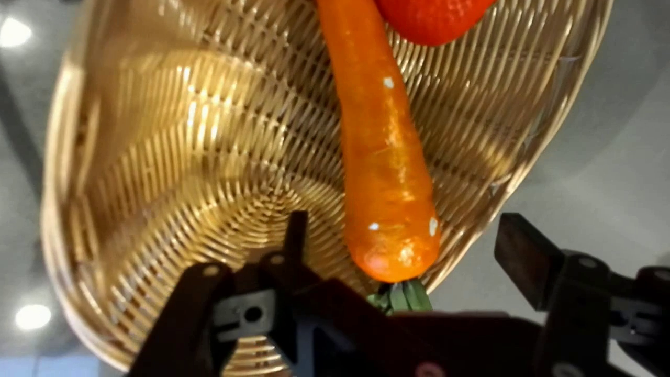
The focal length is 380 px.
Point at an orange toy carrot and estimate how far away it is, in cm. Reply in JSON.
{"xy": [391, 233], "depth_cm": 14.5}
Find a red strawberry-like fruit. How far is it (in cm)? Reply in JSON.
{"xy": [431, 21], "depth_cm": 12.9}
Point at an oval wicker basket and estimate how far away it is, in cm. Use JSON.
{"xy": [194, 140], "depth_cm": 14.9}
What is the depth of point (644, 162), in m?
0.330
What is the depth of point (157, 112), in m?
0.129
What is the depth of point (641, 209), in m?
0.378
